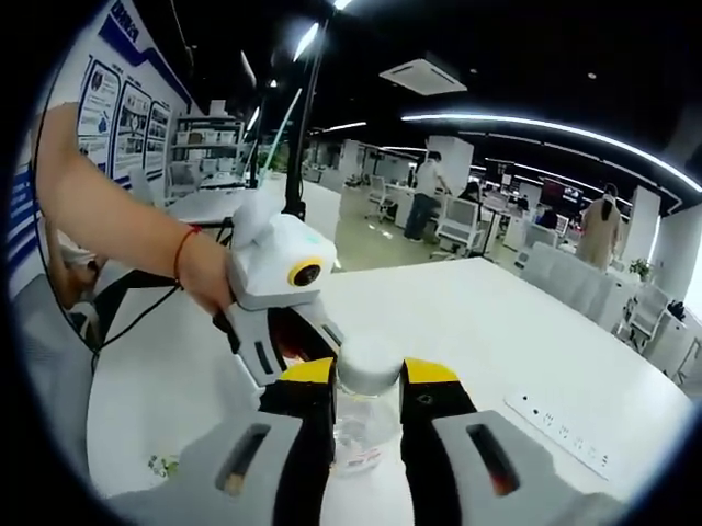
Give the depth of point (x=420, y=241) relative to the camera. It's 3.83 metres away.
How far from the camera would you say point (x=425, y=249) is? It's 3.49 metres away.
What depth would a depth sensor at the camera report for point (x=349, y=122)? 4.90 metres from the camera.
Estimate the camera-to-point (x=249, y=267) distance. The camera is 0.14 metres from point (x=249, y=267).
